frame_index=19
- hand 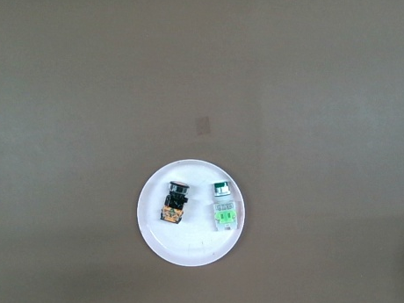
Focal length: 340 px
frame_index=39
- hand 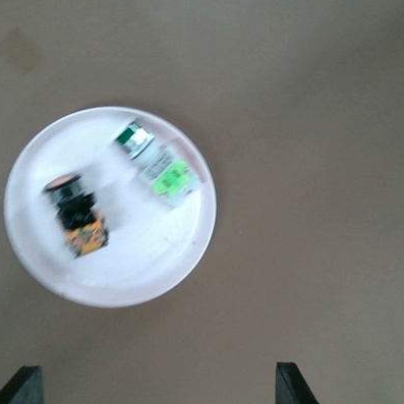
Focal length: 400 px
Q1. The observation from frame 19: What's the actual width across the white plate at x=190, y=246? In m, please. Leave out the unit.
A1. 0.187

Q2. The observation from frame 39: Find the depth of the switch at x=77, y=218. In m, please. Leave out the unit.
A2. 0.337

